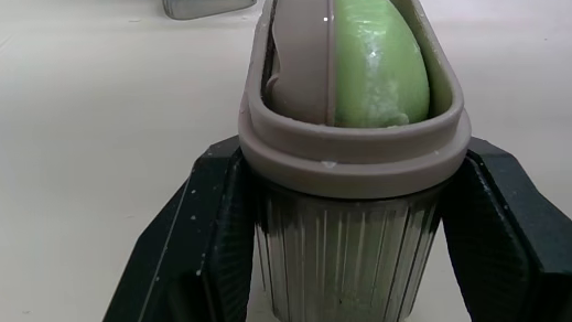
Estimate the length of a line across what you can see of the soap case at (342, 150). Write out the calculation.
True size ≈ 3.7 cm
Edges: (240, 130), (452, 173)
Size in the image = sqrt((452 - 240)^2 + (173 - 130)^2) = 216 px
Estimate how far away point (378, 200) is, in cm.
7.0
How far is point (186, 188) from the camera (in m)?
0.07
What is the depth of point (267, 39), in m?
0.09
